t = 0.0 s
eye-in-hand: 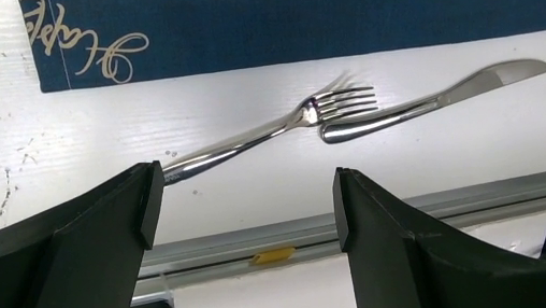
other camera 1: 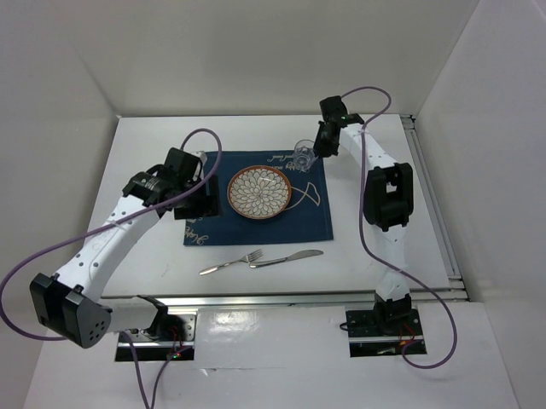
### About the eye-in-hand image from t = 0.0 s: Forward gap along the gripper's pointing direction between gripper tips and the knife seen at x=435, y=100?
17.3 cm

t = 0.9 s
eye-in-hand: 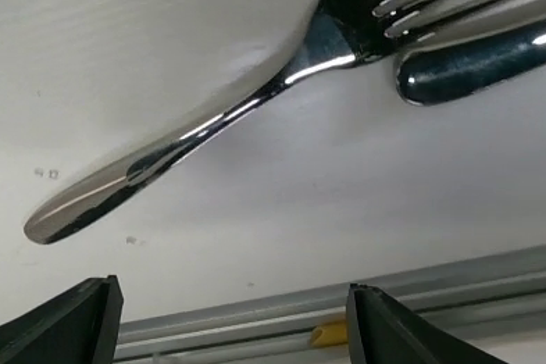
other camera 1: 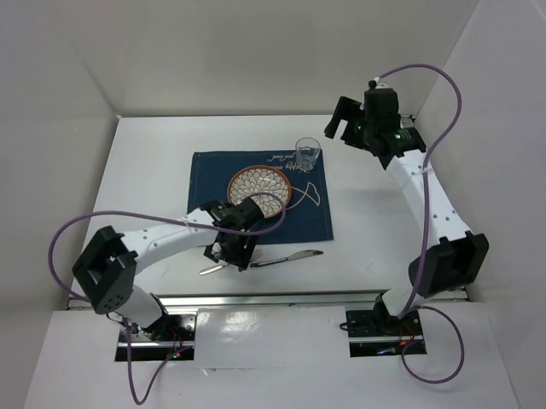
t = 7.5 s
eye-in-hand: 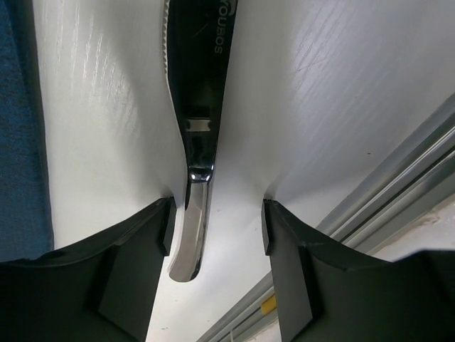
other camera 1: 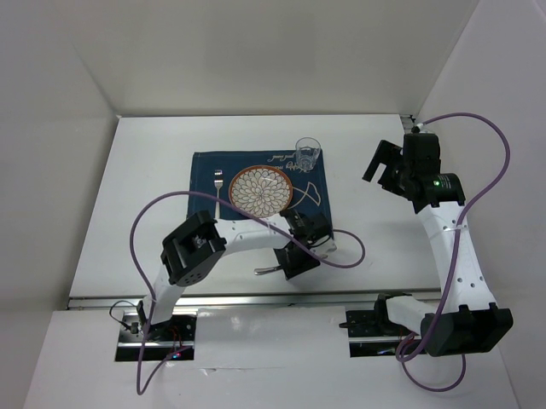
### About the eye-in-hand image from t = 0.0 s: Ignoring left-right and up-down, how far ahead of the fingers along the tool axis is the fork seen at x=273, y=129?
13.5 cm

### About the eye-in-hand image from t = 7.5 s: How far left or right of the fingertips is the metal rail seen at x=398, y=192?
10.1 cm to the right

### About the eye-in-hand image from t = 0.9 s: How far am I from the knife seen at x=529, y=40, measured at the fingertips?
10.7 cm

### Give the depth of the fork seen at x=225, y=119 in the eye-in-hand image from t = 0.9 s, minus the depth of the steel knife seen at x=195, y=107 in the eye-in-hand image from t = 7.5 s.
6.4 cm

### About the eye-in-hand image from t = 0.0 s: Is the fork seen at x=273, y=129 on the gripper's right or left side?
Right

